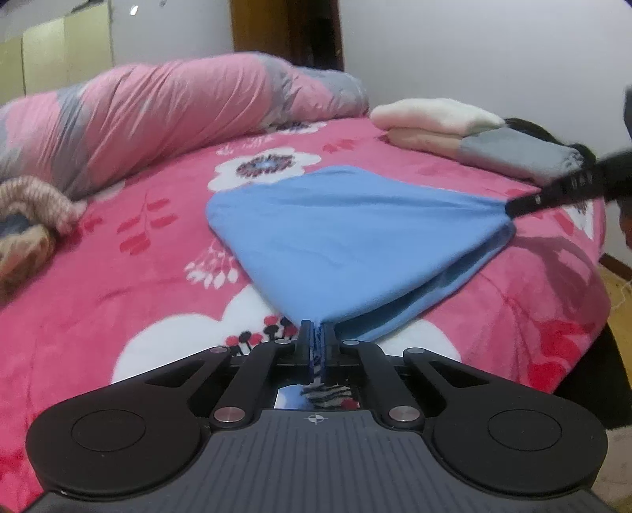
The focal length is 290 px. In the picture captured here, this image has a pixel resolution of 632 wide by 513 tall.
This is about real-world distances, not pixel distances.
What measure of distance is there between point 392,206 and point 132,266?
0.314 metres

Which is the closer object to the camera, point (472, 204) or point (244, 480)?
point (244, 480)

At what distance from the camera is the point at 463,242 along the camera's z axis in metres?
0.229

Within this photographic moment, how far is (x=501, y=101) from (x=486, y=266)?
4.630 ft

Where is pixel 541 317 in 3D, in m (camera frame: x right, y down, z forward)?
(0.183, 0.046, 0.187)

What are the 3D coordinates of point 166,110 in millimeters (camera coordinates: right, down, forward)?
(-374, -371, 599)

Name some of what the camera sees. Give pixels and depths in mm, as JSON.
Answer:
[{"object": "pink floral blanket", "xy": [158, 253], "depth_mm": 334}, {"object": "blue garment", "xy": [348, 237], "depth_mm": 262}]

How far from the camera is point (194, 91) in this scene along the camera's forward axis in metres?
0.629

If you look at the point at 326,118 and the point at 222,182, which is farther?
the point at 326,118

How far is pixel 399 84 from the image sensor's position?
1.604 metres

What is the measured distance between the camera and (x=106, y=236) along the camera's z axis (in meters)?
0.400

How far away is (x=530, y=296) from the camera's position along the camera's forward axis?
0.659 ft

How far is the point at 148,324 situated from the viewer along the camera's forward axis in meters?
0.220

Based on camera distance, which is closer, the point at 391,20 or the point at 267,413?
the point at 267,413

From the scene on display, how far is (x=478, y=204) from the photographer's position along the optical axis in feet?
0.890

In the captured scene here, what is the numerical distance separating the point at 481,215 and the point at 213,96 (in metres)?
0.721

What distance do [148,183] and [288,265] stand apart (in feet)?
1.757

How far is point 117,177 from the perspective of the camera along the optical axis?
2.016 ft
